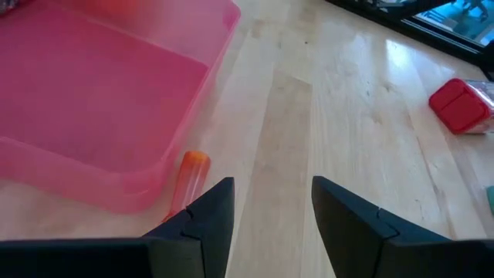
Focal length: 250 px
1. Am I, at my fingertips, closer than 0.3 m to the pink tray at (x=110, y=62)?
Yep
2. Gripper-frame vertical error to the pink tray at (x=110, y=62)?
0.046 m up
